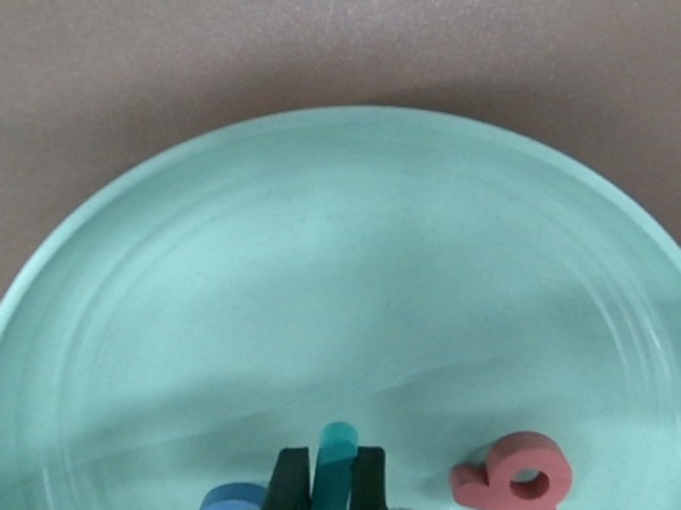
Q1. Depth comparison between the point at x=91, y=483 and the point at x=294, y=49: which is farther? Tell me briefly.
A1. Probably the point at x=91, y=483.

Q2. Depth comparison between the point at x=546, y=166 and the point at x=499, y=505: which is farther? Tell me briefly.
A2. Probably the point at x=499, y=505.

Q3. What's the distance between the point at x=91, y=483 and the point at x=546, y=166? In inches, please. Round it. Tell me briefly.
A3. Roughly 6 inches in a straight line.

Q4. does the green plate @ x=169, y=275 exceed 10 inches in distance from the camera
Return a boolean.
A4. False

Q5. Kindly provide the distance between the point at x=499, y=505 and the green plate @ x=169, y=275. In inches, please. Round it. Tell me briefly.
A5. Looks like 4 inches.

Q6. From where this photo was taken, how far away is the point at x=670, y=343? In inches, please. Round it. Answer in a sentence.
A6. The depth is 6 inches.

